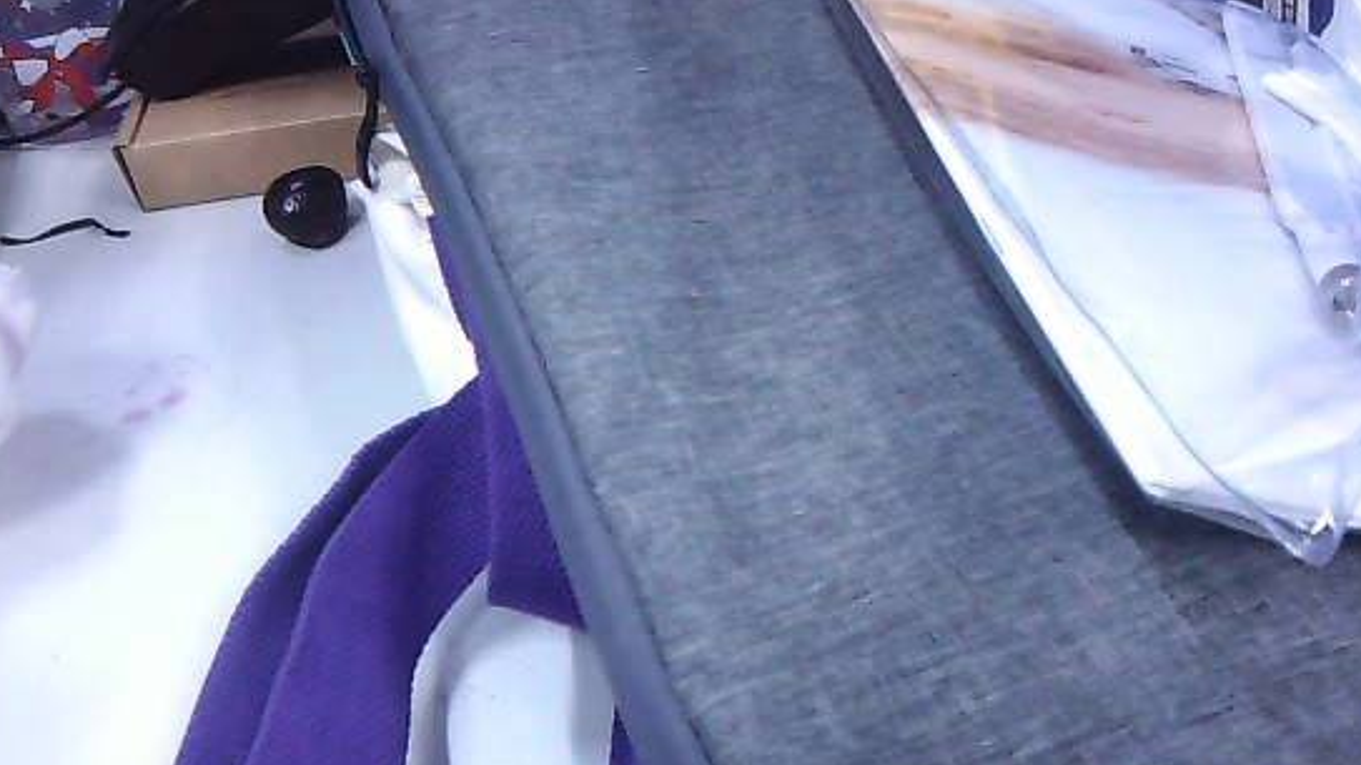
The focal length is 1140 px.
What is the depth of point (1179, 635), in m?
0.16
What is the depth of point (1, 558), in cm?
30.6
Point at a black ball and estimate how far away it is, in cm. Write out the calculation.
Location: (304, 199)
Edges: (305, 166), (305, 247)
Size in the image = 247 − 166 = 81 px
Physical size ≈ 2.9 cm
Distance from the camera = focal length × physical size ÷ size in the image = 1140 × 2.9 ÷ 81 = 40.8 cm
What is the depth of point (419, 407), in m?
0.34
